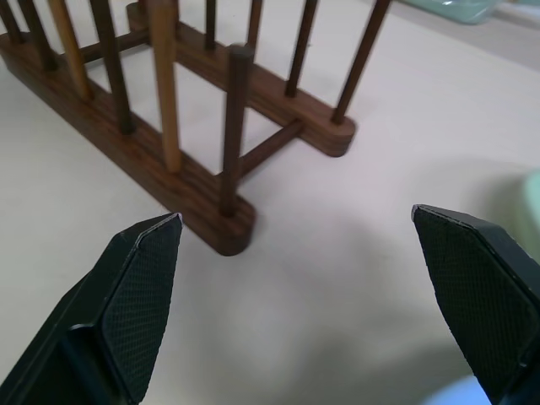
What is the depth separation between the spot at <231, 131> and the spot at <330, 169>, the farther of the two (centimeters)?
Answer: About 8.8 cm
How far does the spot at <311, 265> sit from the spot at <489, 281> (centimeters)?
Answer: About 9.7 cm
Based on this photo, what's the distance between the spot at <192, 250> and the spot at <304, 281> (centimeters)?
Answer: About 5.5 cm
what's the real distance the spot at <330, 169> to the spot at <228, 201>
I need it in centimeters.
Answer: About 8.8 cm
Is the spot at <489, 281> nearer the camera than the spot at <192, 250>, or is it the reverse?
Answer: The spot at <489, 281>
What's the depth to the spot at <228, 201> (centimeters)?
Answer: About 14.6 cm
